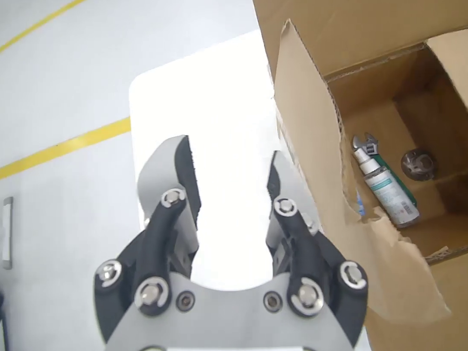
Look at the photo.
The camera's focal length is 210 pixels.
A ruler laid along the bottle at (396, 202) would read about 14.3 cm.
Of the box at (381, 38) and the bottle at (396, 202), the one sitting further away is the bottle.
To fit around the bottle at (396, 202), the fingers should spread 3.8 cm.
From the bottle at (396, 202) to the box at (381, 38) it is 24.3 cm.
